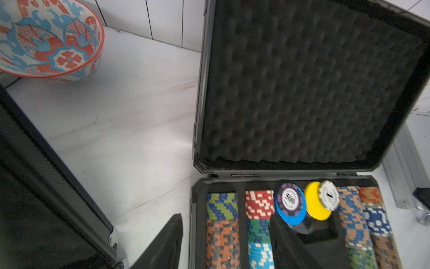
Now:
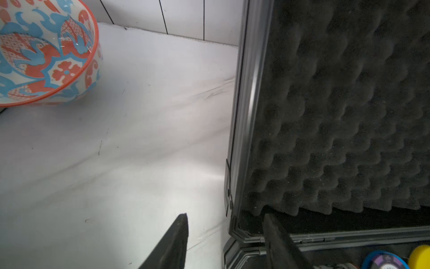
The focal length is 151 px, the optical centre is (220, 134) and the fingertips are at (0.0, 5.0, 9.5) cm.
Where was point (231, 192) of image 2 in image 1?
[195, 142]
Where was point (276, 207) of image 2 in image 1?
[226, 156]
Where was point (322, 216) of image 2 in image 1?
[255, 163]
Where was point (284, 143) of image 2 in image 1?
[228, 113]
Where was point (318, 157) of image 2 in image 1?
[248, 124]
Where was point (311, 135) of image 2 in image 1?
[244, 109]
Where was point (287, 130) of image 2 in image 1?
[229, 105]
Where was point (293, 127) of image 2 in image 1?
[233, 103]
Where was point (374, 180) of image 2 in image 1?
[286, 143]
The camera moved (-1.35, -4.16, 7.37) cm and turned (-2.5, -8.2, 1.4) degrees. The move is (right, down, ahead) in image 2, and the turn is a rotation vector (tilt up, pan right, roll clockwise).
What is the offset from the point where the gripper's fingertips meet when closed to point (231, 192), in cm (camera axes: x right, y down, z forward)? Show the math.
Same point in image 1: (195, 142)
Lens distortion: small
With the camera's turn undone = (195, 142) rotated by (2.5, 8.2, -1.4) degrees = (217, 136)
Parallax in y = 136 - 192 = -56 px
Pixels from centre = 136 - 134 = 2 px
Depth = (focal length × move down - pixels from centre × move ahead) / parallax = (151 × (-4.16) - 2 × 7.37) / (-56) = (-628.16 - 14.74) / (-56) = -642.9 / (-56) = 11.5 cm
Right of the camera ≈ 0.8 cm
Down from the camera ≈ 4.1 cm
Offset = (right, down, depth) - fingertips = (0.8, 4.1, 11.5) - (0.0, 5.0, 9.5) = (0.8, -0.9, 2.0) cm
Between the fingers? no
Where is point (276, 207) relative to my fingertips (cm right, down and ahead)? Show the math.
Same point in image 1: (226, 156)
Lens distortion: small
With the camera's turn undone = (226, 156) rotated by (2.5, 8.2, -1.4) degrees = (248, 149)
Parallax in y = 149 - 207 = -58 px
Pixels from centre = 149 - 134 = 15 px
Depth = (focal length × move down - pixels from centre × move ahead) / parallax = (151 × (-4.16) - 15 × 7.37) / (-58) = (-628.16 - 110.55) / (-58) = -738.71 / (-58) = 12.7 cm
Right of the camera ≈ 4.7 cm
Down from the camera ≈ 5.7 cm
Offset = (right, down, depth) - fingertips = (4.7, 5.7, 12.7) - (0.0, 5.0, 9.5) = (4.7, 0.7, 3.2) cm
Between the fingers? no
